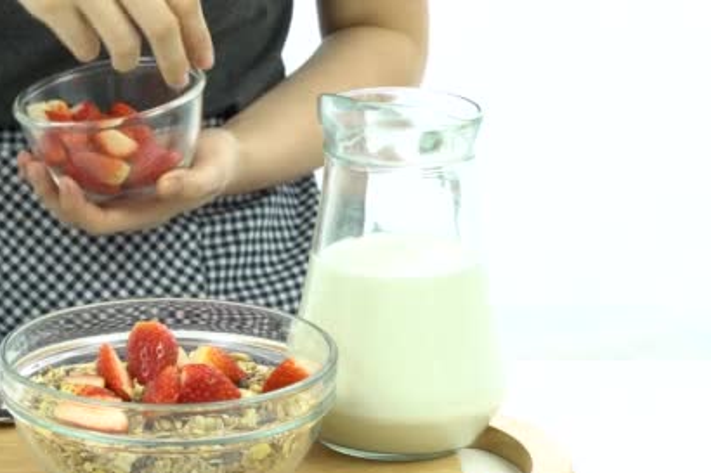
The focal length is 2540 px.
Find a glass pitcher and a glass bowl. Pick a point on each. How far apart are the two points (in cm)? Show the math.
Glass pitcher: at (403, 276), depth ≈ 138.9 cm
Glass bowl: at (169, 434), depth ≈ 131.4 cm
Gap in the image plane ≈ 15.2 cm
Depth gap = 138.9 − 131.4 = 7.5 cm
Total distance = √(gap in the image plane² + depth gap²) = √(15.2² + 7.5²) = 16.9 cm
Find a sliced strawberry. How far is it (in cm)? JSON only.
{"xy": [92, 416], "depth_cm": 132.1}
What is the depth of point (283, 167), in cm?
185.6
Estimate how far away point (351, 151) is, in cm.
139.8
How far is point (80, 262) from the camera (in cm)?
182.9
